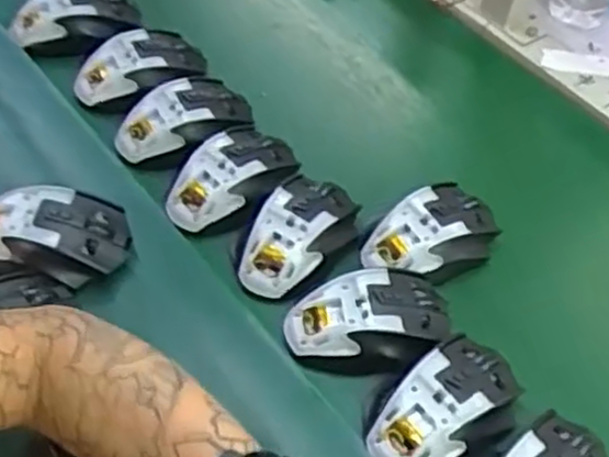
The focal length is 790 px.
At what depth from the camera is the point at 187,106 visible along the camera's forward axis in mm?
681

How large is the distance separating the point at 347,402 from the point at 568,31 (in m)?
0.504

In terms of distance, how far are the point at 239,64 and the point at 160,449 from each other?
22.03 inches

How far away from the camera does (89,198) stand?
592 millimetres

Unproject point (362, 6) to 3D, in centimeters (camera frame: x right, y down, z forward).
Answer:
(6.5, -24.9, 88.3)

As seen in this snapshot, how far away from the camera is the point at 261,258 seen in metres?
0.593

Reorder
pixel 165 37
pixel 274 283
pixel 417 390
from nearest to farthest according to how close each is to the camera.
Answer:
pixel 417 390, pixel 274 283, pixel 165 37

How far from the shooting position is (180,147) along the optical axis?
0.659 meters

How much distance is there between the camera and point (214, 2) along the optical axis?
0.916 m

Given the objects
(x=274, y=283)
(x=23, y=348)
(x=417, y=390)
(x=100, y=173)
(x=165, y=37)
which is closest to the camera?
(x=23, y=348)

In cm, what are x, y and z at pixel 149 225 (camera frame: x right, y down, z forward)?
(-12.2, -0.2, 62.5)

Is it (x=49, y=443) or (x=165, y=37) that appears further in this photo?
(x=165, y=37)

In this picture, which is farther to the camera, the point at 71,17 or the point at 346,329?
the point at 71,17

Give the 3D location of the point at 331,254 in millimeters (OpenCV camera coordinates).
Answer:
(21, 20, 599)

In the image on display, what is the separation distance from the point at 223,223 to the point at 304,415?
0.163m

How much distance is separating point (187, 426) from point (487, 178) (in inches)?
17.82

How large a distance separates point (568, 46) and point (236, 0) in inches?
14.47

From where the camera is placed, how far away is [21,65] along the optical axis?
0.734 m

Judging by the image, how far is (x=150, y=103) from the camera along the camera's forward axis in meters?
0.675

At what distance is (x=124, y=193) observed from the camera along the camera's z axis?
0.635 meters

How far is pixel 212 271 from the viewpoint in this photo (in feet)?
1.984

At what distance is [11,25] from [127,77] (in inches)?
5.80
